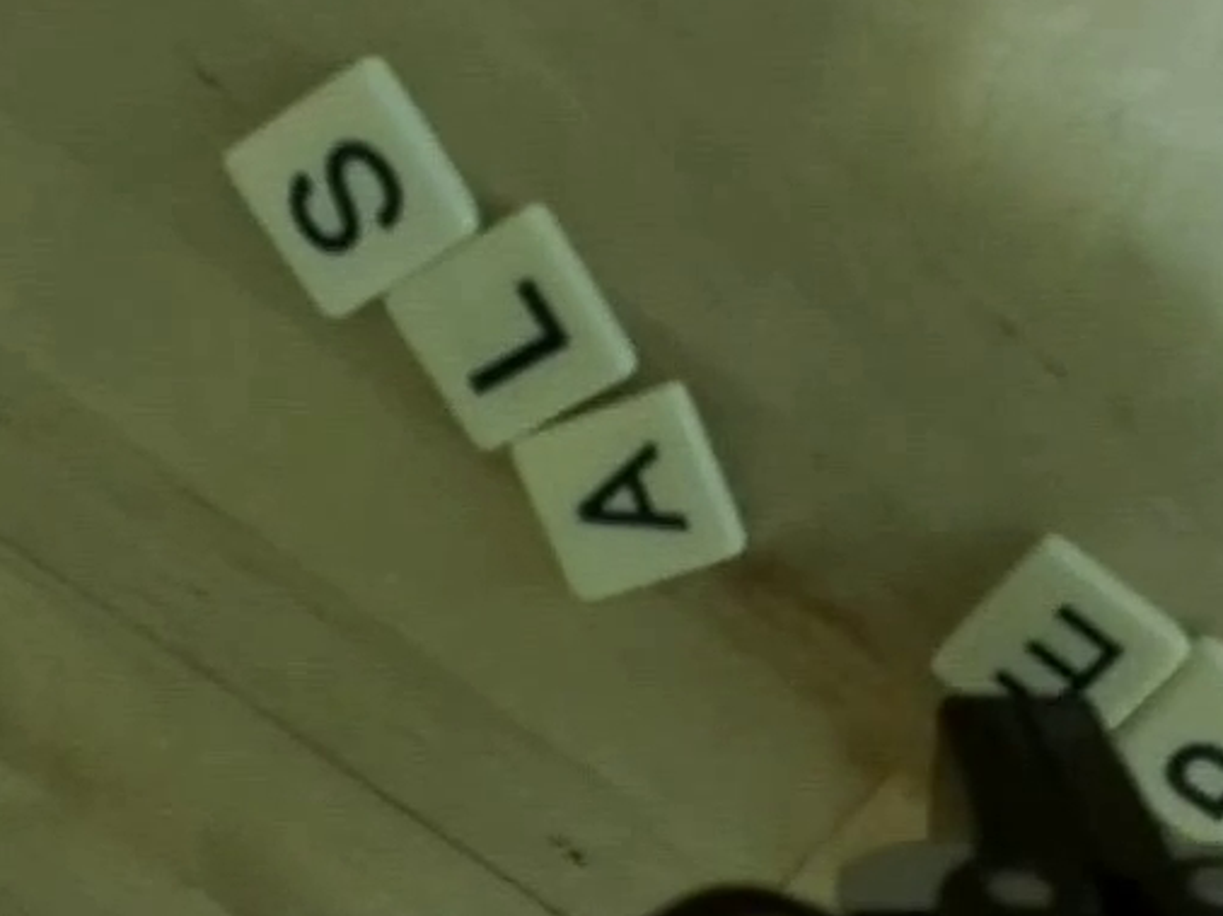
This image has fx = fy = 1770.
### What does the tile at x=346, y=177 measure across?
around 1.9 centimeters

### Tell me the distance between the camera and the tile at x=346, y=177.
around 16.8 centimeters

